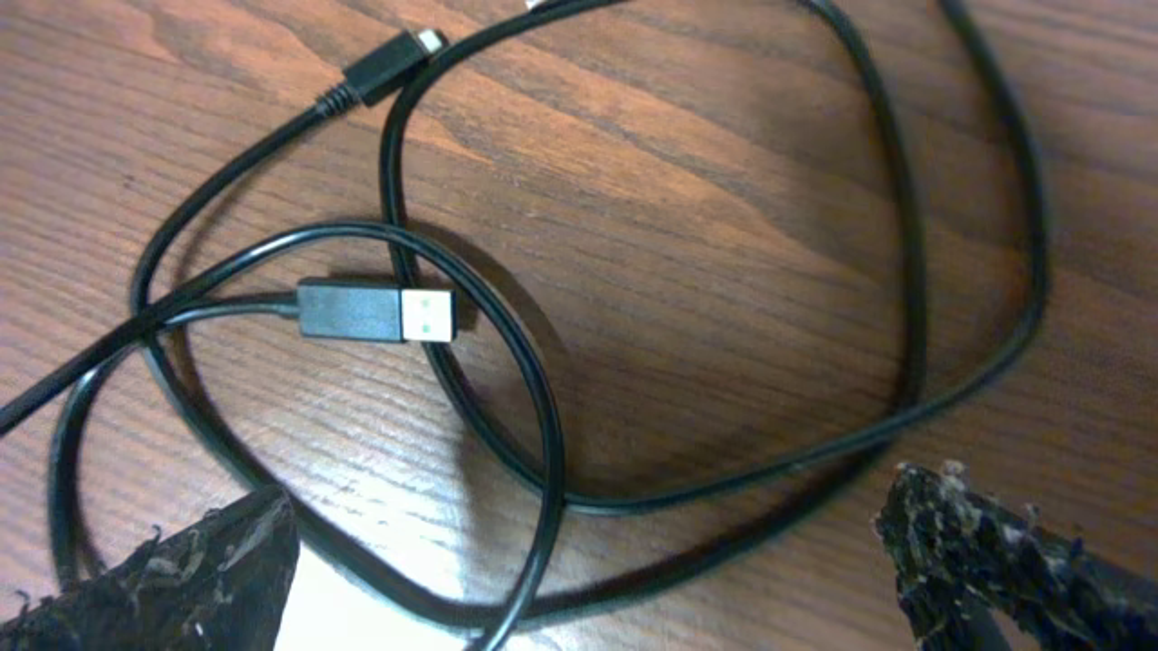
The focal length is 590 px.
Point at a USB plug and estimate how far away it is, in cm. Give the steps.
Location: (371, 311)
Edge pixels: (296, 307), (455, 318)
Size in the image = √((455 − 296)² + (318 − 307)²) = 159 px
Real size ≈ 3.9 cm
Depth = focal length × real size / size in the image = 590 × 3.9 / 159 = 14.5 cm
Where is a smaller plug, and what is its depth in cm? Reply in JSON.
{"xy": [380, 69], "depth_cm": 15.2}
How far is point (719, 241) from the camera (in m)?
0.148
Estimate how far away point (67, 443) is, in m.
0.146
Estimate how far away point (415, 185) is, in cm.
15.4
